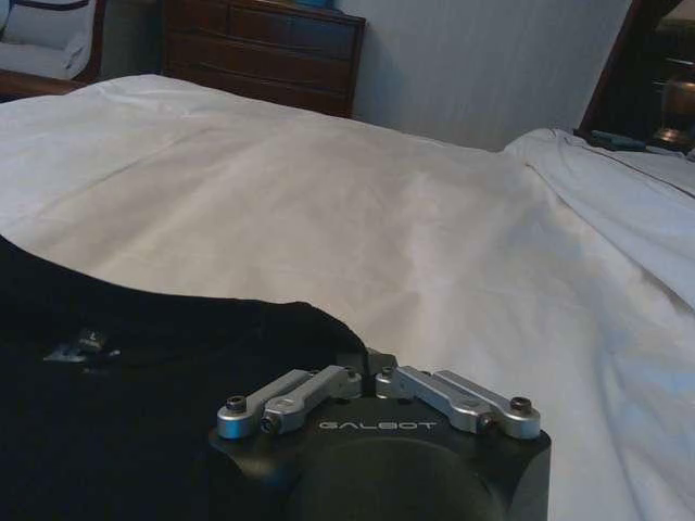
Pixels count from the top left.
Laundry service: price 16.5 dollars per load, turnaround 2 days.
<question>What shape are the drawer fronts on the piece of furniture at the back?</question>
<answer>Long rectangles</answer>
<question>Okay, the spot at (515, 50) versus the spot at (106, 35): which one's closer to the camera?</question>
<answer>the spot at (106, 35)</answer>
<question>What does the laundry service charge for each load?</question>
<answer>The laundry service charges 16.5 dollars per load.</answer>
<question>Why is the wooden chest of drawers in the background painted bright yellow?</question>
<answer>It isn't yellow; the chest of drawers is a dark reddish brown.</answer>
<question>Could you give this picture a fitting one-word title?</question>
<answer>Bedroom</answer>
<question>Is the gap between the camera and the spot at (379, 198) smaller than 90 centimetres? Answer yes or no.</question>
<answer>yes</answer>
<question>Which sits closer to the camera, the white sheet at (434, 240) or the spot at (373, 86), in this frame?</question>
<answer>the white sheet at (434, 240)</answer>
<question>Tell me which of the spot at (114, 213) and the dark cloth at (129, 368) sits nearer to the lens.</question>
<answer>the dark cloth at (129, 368)</answer>
